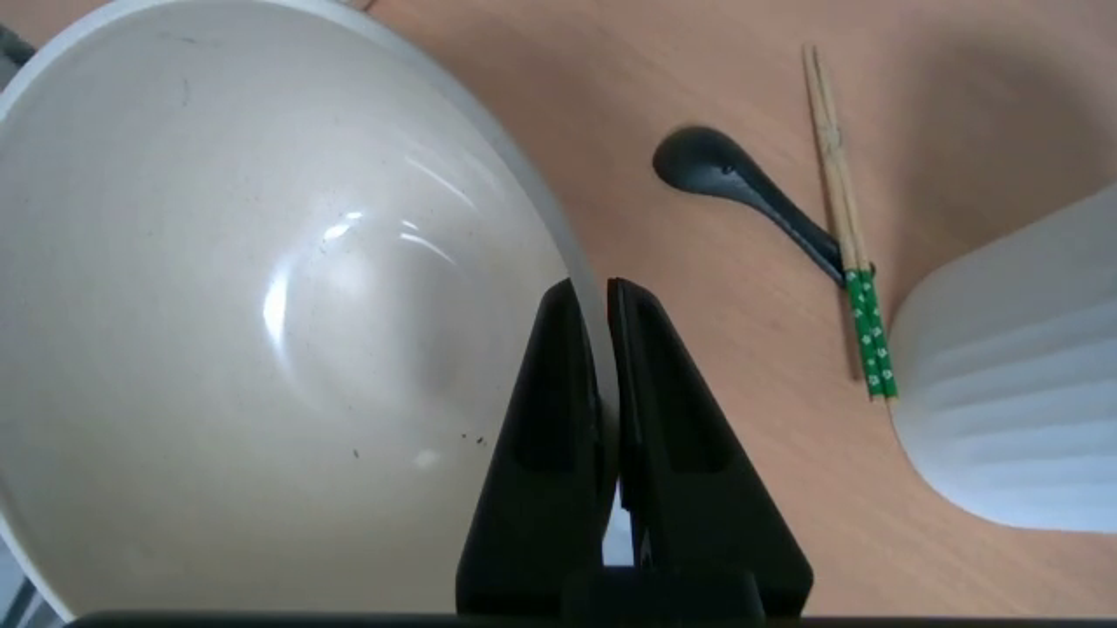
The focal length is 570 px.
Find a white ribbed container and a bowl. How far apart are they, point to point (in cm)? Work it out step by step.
White ribbed container: at (1030, 384), depth ≈ 22.2 cm
Bowl: at (262, 332), depth ≈ 16.6 cm
Gap in the image plane ≈ 27.2 cm
Depth gap = 22.2 − 16.6 = 5.6 cm
Straight-line distance = √(gap in the image plane² + depth gap²) = √(27.2² + 5.6²) = 27.8 cm
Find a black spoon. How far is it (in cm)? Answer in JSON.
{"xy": [742, 184], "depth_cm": 30.8}
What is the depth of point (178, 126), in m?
0.133
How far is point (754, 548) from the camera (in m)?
0.068
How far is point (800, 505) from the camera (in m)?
0.290
